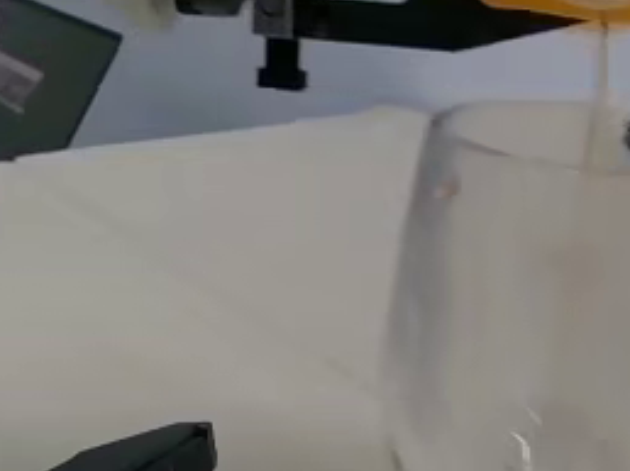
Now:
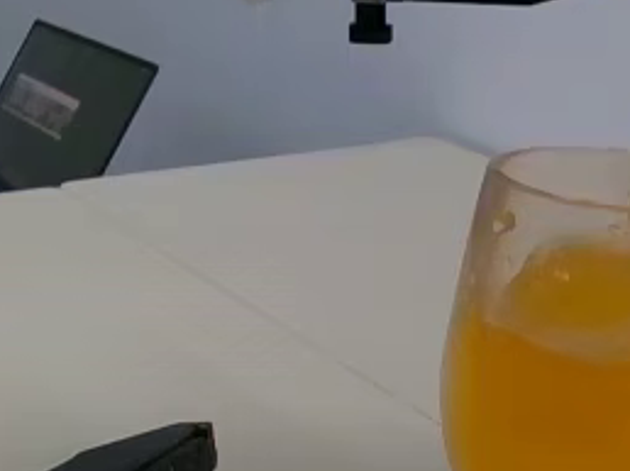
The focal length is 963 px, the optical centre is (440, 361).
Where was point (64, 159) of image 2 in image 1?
[28, 133]
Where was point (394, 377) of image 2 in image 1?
[358, 360]
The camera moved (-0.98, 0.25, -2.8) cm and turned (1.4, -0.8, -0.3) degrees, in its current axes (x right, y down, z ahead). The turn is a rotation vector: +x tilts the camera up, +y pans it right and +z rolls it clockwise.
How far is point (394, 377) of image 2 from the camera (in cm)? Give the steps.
In image 1: (358, 360)
Lens distortion: small
With the camera's turn undone = (358, 360) rotated by (-1.4, 0.8, 0.3) degrees = (371, 383)
Disparity in x = 371 − 394 = -23 px
Pixels from centre = 371 − 440 = -69 px
Depth = (focal length × move right − pixels from centre × move ahead) / disparity = (963 × (-0.98) − (-69) × (-2.8)) / (-23) = (-943.74 − 193.2) / (-23) = -1136.94 / (-23) = 49.4 cm
